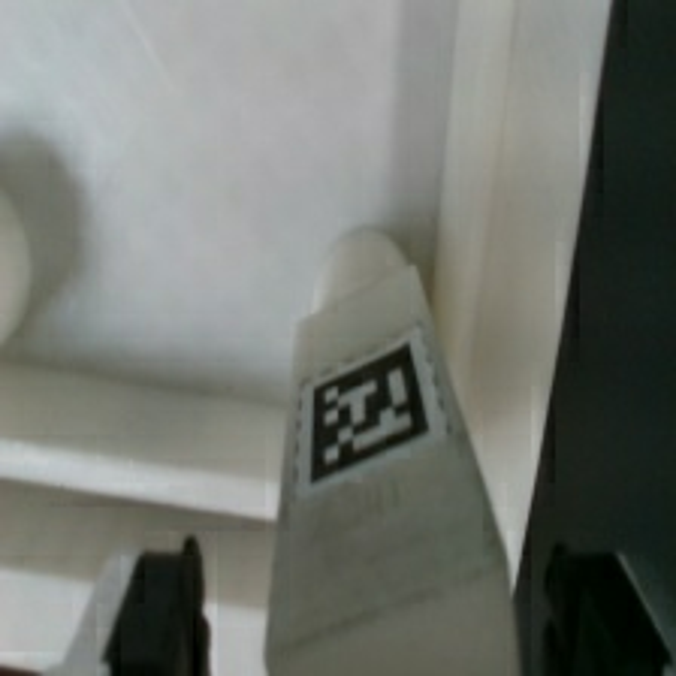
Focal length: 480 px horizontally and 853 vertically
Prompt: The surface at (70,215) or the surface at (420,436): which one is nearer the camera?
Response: The surface at (420,436)

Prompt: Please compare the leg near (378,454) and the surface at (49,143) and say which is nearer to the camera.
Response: The leg near (378,454)

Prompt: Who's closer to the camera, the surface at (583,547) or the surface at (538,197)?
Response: The surface at (538,197)

